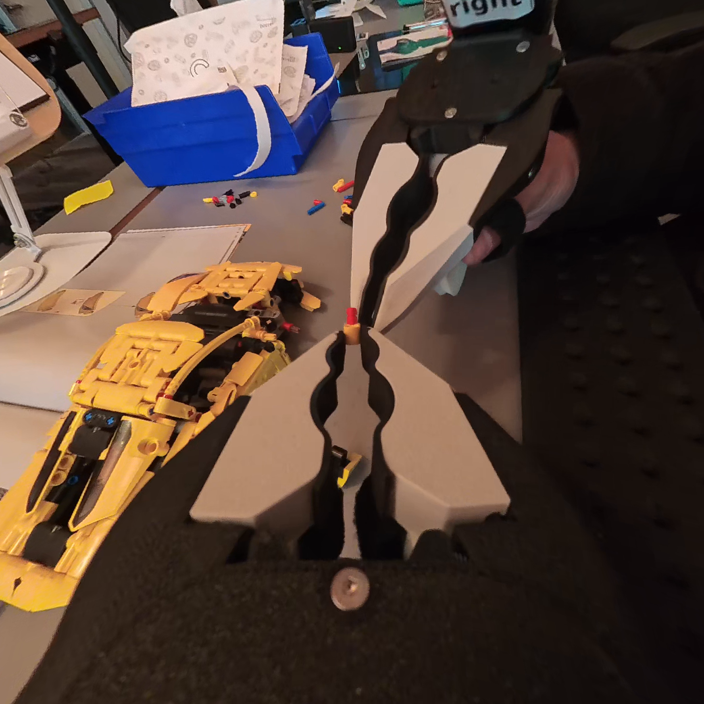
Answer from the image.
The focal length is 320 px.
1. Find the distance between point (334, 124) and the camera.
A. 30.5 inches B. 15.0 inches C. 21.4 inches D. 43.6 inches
C
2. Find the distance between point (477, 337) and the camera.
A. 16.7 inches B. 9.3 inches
B
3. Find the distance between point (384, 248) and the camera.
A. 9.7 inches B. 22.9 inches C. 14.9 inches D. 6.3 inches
D
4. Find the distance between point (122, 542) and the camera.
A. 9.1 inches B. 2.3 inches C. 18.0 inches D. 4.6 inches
B
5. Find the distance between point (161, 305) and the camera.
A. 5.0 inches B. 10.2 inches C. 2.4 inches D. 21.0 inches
B
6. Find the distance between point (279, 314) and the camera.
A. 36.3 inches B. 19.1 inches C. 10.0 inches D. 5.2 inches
C
